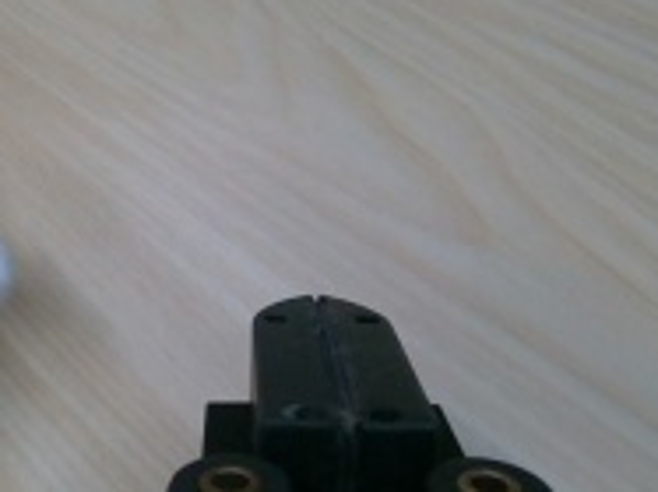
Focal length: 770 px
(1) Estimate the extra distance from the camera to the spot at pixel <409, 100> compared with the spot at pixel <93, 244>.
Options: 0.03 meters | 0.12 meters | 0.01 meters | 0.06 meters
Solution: 0.03 meters
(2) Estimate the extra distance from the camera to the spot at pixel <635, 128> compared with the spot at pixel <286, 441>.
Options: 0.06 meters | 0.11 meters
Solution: 0.11 meters
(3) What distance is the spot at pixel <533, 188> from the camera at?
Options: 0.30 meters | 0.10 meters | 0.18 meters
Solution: 0.18 meters
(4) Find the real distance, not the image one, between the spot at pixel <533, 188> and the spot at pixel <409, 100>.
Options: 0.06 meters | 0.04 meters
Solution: 0.04 meters
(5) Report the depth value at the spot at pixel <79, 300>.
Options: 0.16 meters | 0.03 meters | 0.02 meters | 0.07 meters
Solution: 0.16 meters
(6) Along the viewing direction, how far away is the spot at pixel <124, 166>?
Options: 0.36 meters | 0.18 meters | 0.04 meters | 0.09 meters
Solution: 0.18 meters
